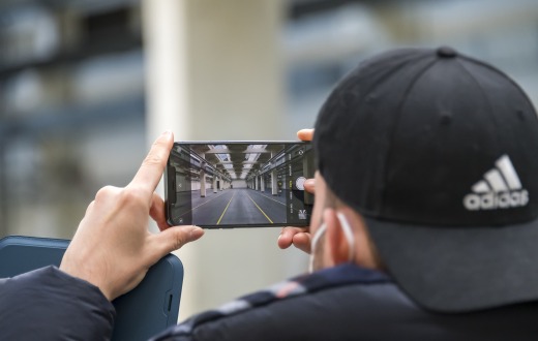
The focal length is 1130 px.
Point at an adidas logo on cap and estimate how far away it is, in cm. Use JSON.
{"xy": [498, 189], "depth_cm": 96.5}
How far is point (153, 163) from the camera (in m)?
1.265
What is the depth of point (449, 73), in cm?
99.0
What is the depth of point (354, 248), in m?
0.980
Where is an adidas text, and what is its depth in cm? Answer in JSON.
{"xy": [496, 200], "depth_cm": 96.6}
